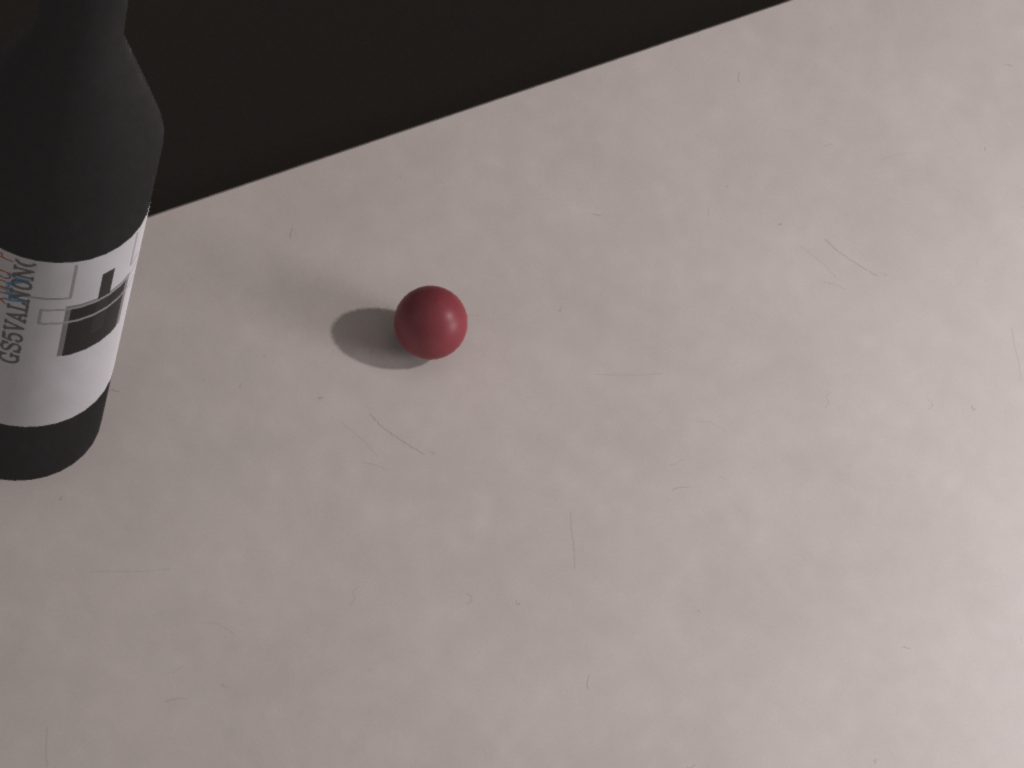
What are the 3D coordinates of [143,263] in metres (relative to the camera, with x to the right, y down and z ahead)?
(-0.160, -0.052, 1.395)

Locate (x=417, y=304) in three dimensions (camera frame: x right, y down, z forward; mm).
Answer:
(-41, -34, 1379)

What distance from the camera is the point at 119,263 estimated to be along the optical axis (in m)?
1.22

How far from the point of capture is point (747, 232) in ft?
4.87

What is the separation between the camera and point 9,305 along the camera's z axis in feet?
4.00

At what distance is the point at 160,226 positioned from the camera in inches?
55.46

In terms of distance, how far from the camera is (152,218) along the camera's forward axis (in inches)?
55.52

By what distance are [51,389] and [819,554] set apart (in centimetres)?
34.5

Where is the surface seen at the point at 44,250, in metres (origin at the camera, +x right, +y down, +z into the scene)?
(-0.174, -0.050, 1.191)

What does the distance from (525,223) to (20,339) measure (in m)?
0.30

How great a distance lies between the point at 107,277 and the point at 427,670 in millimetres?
217

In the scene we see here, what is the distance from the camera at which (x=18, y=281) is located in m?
1.21

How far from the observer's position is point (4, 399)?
1.27m

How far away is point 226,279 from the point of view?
4.594 feet

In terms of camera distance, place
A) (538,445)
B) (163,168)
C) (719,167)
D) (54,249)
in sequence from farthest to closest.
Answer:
(163,168) > (719,167) > (538,445) > (54,249)

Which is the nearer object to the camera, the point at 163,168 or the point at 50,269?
the point at 50,269

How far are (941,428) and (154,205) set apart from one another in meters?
0.72

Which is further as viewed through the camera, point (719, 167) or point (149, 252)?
point (719, 167)

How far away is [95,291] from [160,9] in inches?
25.61

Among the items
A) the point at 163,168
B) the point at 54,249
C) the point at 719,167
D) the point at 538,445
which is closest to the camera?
the point at 54,249

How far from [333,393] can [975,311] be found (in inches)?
12.37

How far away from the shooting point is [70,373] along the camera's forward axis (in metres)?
1.26
